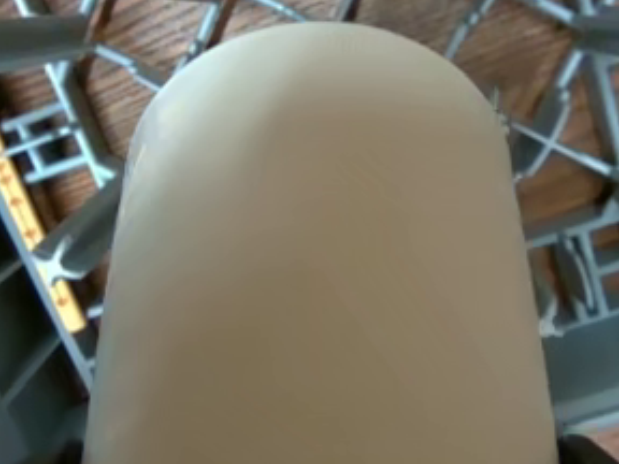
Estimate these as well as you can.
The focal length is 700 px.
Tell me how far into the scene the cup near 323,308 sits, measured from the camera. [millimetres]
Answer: 80 millimetres
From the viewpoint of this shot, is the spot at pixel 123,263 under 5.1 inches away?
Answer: yes
